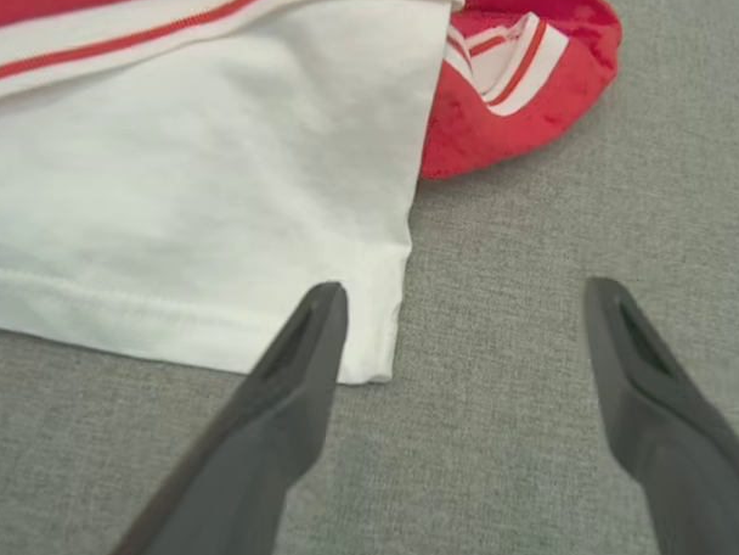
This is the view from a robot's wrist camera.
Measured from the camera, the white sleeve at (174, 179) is 17 cm away.
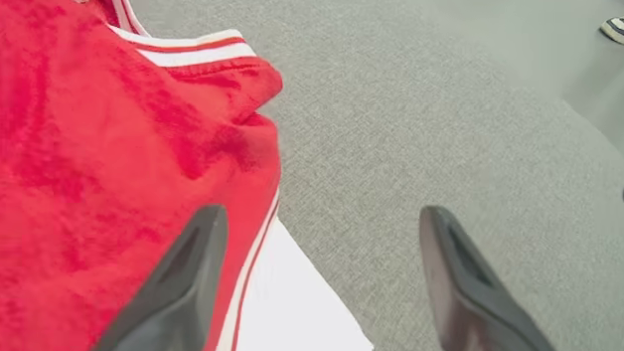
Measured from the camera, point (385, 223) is 26 cm away.
